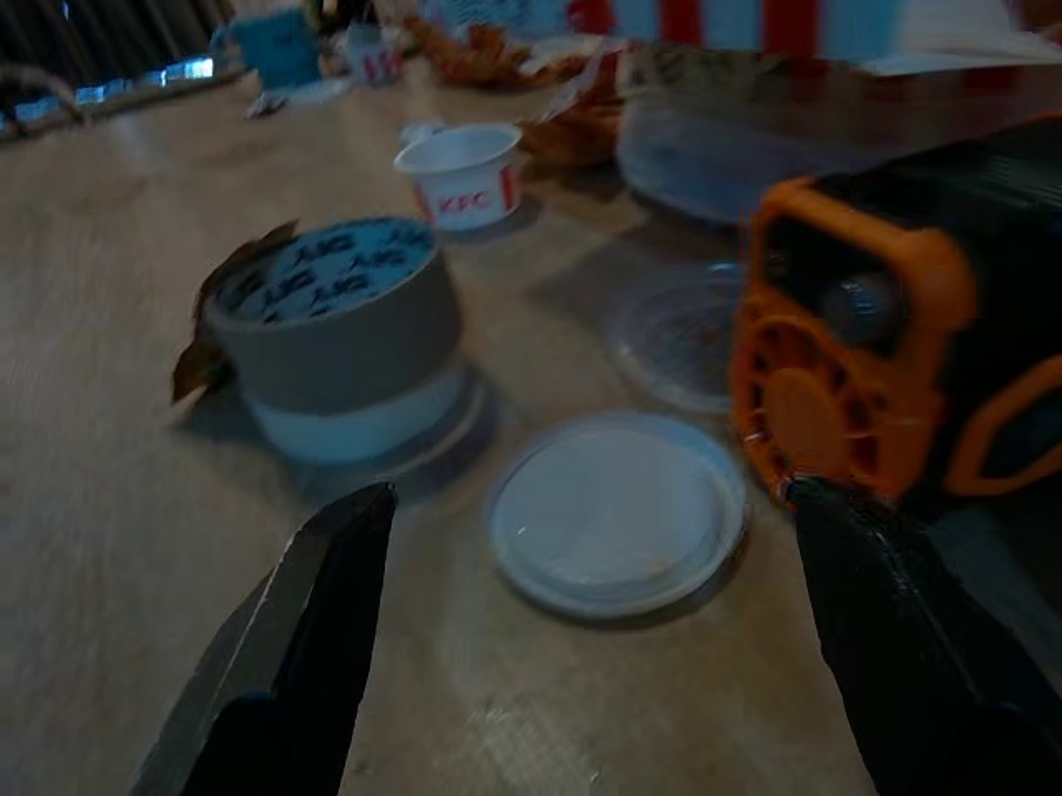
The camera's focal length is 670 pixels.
**Question:** i need the depth for the tape roll
[mm] Answer in a sentence.
**Answer:** The tape roll has a depth from the camera of 198 mm.

**Question:** gripper aperture needed for the round white lid? [mm] Answer in a sentence.
**Answer:** The width across the round white lid works out to 70 mm.

**Question:** Is the small white sauce cup's width under 30 mm? Write 1 for yes and 0 for no.
**Answer:** 0

**Question:** Teleop here, how wide is the tape roll so I can set the jaws? [mm] Answer in a sentence.
**Answer:** To grasp the tape roll, the gripper must open about 73 mm.

**Question:** Estimate the true distance between the wooden worktop and the blue mug. [mm] Answer in a sentence.
**Answer:** Between the wooden worktop and the blue mug, the distance is 479 mm.

**Question:** Check which of the blue mug and the wooden worktop is farther from the camera. Answer in a sentence.
**Answer:** From the camera's viewpoint, the farther of the blue mug and the wooden worktop is the blue mug.

